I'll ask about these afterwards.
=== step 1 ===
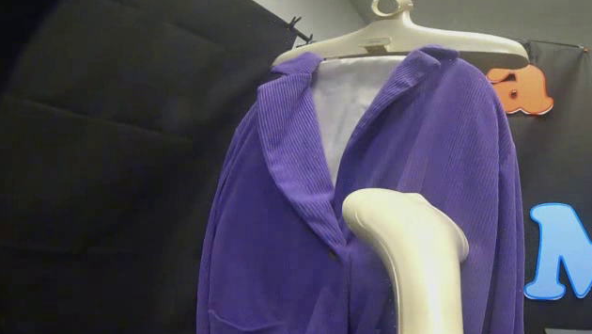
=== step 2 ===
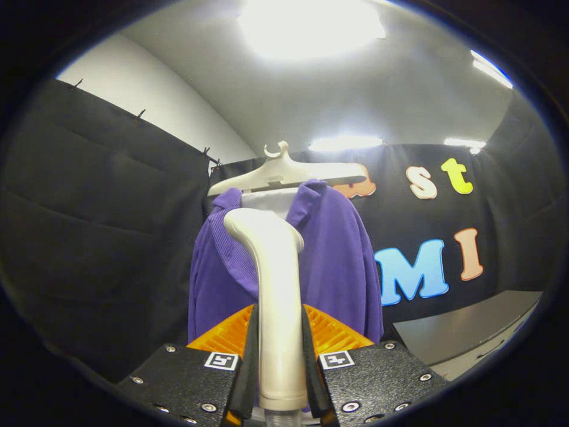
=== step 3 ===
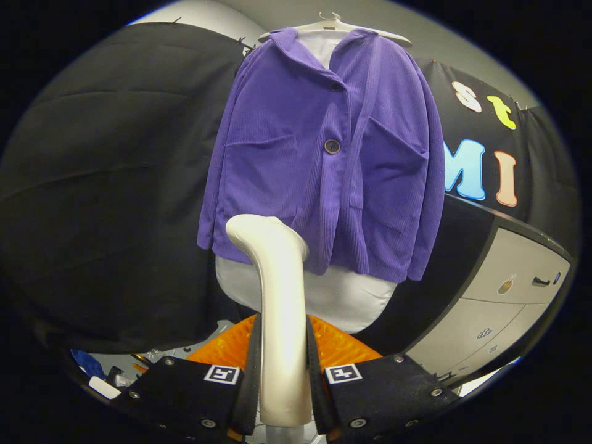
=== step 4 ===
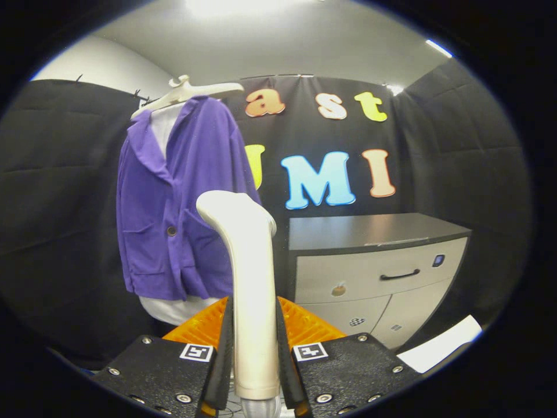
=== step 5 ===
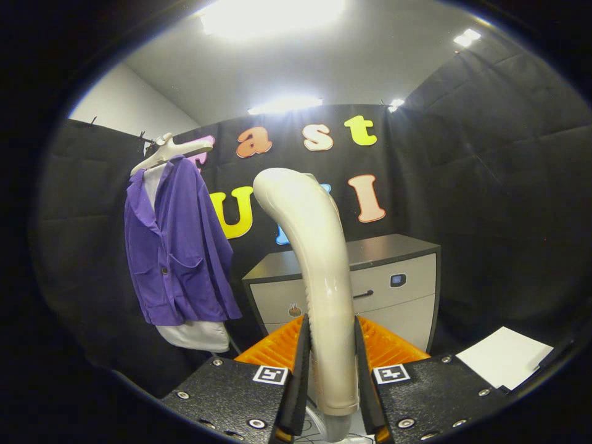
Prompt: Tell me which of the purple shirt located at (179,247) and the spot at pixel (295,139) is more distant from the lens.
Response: The spot at pixel (295,139).

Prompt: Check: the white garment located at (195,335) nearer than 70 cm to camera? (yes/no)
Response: Yes.

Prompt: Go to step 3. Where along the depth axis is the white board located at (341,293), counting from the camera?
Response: 27.5 cm.

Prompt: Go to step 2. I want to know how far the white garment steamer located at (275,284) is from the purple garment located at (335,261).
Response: 20.4 cm.

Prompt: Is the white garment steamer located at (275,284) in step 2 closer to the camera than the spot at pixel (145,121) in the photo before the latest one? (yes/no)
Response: Yes.

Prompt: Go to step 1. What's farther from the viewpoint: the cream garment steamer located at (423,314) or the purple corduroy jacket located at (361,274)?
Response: The purple corduroy jacket.

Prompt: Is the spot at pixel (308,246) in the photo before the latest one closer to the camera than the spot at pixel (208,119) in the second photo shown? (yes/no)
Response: Yes.

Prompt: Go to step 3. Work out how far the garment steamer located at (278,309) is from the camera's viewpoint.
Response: 11.4 cm.

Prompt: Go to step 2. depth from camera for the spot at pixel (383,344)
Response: 5.9 cm.

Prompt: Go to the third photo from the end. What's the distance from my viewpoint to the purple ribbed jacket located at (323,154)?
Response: 24.2 cm.

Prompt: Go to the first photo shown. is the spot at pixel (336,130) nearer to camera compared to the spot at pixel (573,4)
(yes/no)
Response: Yes.

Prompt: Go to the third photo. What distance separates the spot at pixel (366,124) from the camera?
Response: 21.9 cm.

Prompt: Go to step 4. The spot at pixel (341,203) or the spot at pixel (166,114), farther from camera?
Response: The spot at pixel (341,203).

